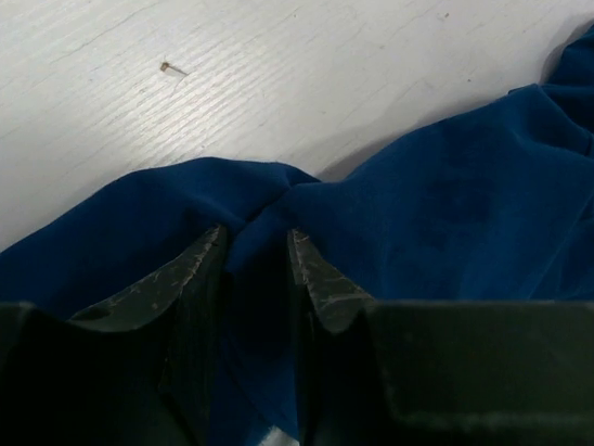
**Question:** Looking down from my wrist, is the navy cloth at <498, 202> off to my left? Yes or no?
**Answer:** No

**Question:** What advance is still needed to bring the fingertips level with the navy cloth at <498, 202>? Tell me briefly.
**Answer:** Close to 0.5 inches.

